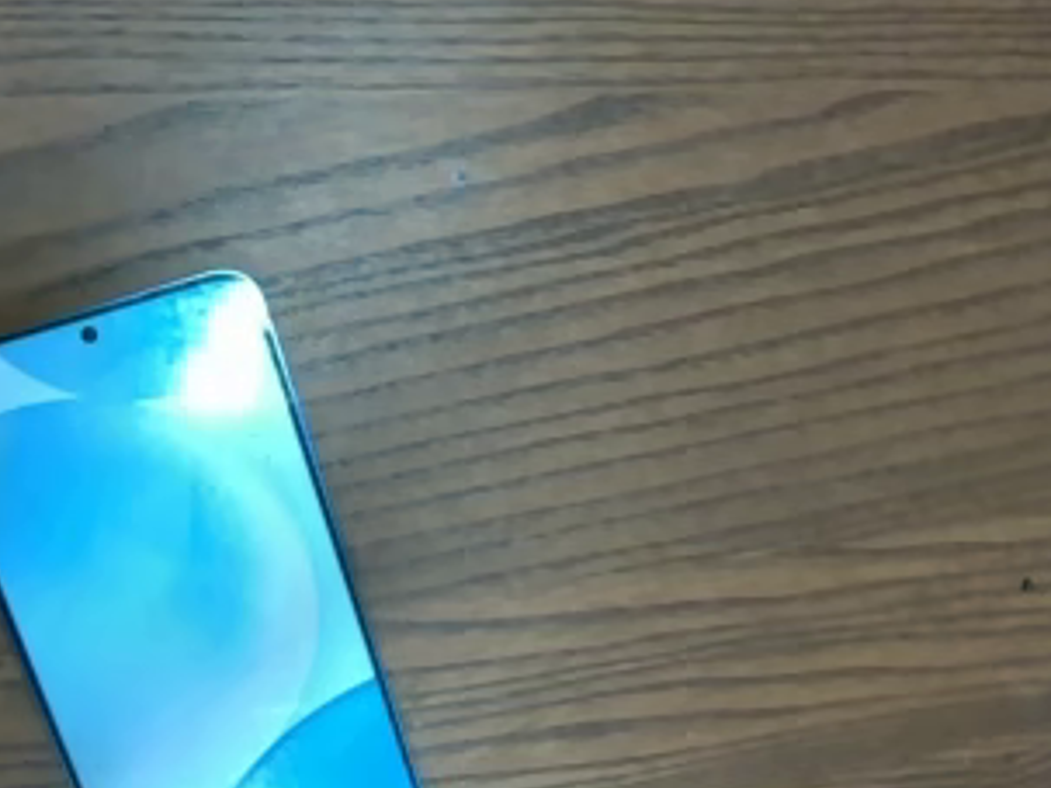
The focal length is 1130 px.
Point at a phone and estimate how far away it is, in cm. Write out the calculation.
Location: (123, 435)
Edges: (36, 682), (349, 577)
Apparent size = sqrt((349 - 36)^2 + (682 - 577)^2) = 330 px
Actual size ≈ 7.3 cm
Distance from the camera = focal length * actual size / apparent size = 1130 * 7.3 / 330 = 25.0 cm
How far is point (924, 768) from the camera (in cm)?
33.0
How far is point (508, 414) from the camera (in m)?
0.277
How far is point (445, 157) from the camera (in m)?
0.264
